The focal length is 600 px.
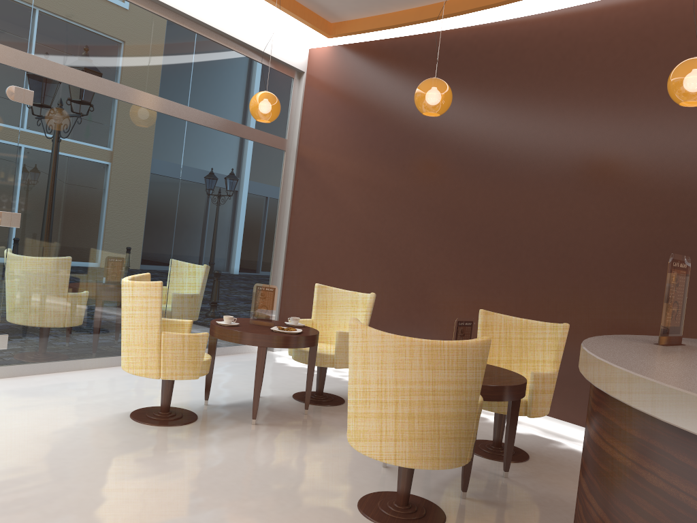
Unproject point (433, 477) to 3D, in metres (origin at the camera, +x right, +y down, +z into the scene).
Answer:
(0.54, 1.36, 3.81)

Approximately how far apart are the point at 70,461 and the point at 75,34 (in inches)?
142

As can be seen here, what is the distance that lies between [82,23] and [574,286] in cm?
483

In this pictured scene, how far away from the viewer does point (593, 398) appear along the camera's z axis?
2.23m

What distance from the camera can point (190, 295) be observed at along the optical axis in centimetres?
647

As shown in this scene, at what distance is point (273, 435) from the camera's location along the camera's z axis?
14.0 ft

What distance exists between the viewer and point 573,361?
524 cm

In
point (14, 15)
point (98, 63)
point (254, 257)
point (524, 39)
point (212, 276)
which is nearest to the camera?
point (14, 15)

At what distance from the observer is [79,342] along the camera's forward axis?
548 cm

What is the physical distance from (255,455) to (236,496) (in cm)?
64

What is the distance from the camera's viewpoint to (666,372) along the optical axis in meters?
1.85

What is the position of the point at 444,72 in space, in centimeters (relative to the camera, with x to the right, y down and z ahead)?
(101, -199, 637)

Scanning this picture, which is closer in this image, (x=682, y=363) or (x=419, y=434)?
(x=682, y=363)

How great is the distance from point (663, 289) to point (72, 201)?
4.96m

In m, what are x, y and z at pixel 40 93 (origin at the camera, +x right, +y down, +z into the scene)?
(-2.53, -1.38, 4.96)

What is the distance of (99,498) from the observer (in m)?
2.99

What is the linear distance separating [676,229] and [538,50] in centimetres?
216

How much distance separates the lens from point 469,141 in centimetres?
613

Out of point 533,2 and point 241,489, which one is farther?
point 533,2

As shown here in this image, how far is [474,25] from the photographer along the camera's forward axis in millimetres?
6180

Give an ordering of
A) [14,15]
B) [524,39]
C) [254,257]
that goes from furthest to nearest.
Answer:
[254,257]
[524,39]
[14,15]

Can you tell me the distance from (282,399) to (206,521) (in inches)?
95.1

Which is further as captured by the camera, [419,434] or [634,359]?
[419,434]
